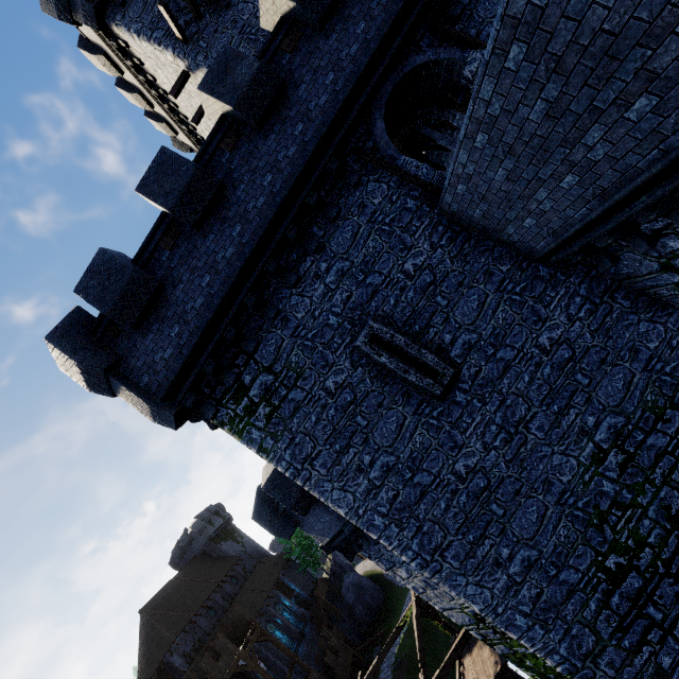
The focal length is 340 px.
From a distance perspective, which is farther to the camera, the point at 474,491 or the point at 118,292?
the point at 118,292

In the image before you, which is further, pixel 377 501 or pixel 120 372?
pixel 120 372

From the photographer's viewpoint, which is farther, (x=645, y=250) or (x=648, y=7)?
(x=645, y=250)

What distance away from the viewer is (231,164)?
8.80 meters

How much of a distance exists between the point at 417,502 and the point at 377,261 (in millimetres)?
5866

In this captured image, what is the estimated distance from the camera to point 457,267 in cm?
824

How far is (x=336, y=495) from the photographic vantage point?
8227mm

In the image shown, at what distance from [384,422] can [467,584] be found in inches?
156

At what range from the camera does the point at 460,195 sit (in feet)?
23.6

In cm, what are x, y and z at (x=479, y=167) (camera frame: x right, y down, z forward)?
(250, -309, 608)

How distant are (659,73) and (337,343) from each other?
665 centimetres

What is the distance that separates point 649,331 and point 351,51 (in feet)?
31.9

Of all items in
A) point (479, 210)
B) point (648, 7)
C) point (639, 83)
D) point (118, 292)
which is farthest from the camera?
point (118, 292)

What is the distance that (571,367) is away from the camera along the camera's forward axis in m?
7.70

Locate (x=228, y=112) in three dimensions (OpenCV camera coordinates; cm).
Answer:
(-285, -583, 874)

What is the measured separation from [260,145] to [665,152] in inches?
316

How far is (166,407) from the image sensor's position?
8453 millimetres

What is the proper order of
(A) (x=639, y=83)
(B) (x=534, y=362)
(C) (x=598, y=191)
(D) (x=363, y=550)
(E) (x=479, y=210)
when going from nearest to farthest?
(A) (x=639, y=83), (C) (x=598, y=191), (E) (x=479, y=210), (B) (x=534, y=362), (D) (x=363, y=550)

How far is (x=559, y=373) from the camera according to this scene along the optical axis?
304 inches

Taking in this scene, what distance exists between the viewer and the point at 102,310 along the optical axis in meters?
8.40

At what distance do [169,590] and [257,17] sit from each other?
181 ft

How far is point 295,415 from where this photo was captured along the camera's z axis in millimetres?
8516

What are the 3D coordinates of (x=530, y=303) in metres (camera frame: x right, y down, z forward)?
(4.48, -0.83, 7.94)
